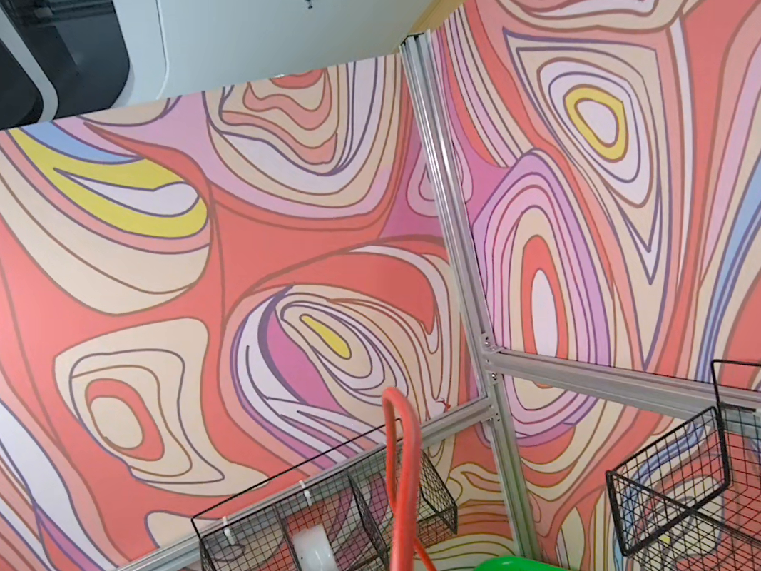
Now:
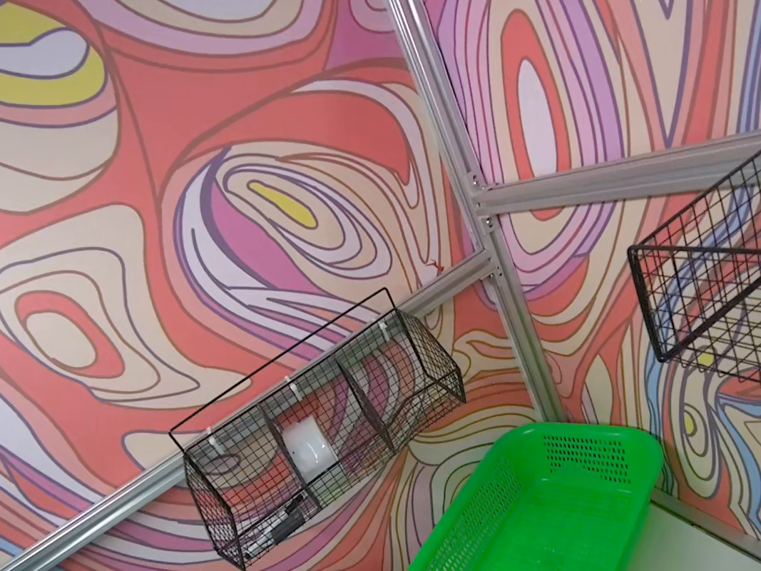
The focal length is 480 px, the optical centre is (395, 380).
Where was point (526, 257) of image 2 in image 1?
[522, 411]
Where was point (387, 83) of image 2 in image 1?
[427, 254]
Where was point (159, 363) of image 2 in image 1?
[194, 454]
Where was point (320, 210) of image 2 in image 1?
[355, 345]
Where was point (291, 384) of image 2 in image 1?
[305, 490]
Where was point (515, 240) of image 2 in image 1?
[514, 395]
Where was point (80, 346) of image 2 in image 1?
[131, 429]
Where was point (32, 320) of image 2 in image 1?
[97, 402]
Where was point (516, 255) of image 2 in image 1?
[513, 406]
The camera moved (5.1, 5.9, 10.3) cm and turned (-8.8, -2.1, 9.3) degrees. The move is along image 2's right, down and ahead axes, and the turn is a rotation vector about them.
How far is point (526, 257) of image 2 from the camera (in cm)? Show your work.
Same point in image 1: (522, 411)
Lens distortion: small, but non-square pixels can throw off triangulation
Depth ≈ 74.6 cm
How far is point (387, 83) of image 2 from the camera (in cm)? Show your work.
Same point in image 1: (427, 254)
Lens distortion: small, but non-square pixels can throw off triangulation
Depth ≈ 67.6 cm
